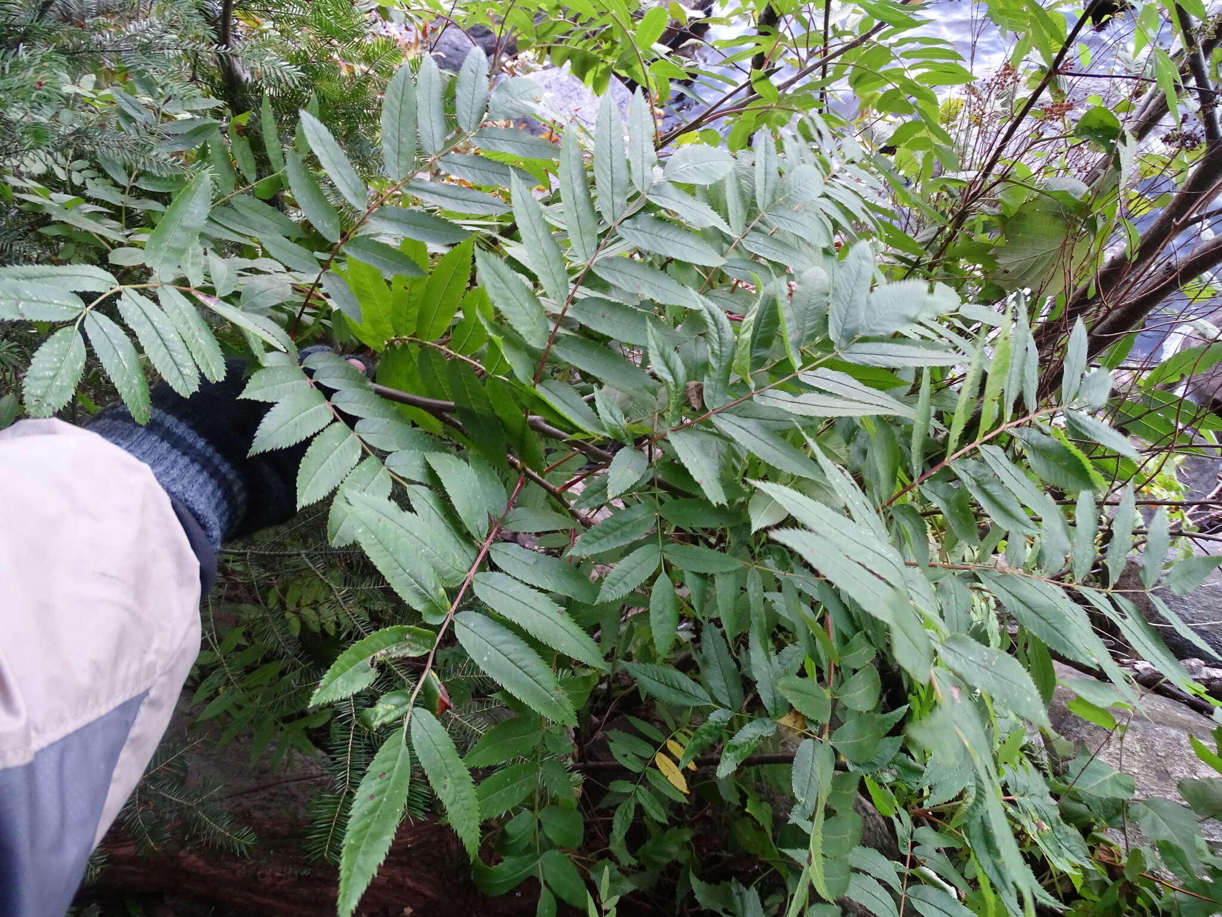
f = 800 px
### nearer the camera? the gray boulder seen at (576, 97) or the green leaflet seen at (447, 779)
green leaflet

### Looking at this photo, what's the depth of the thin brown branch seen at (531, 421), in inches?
17.3

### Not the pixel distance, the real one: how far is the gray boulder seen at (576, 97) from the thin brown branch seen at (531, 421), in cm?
175.1

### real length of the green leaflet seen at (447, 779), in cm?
6.3

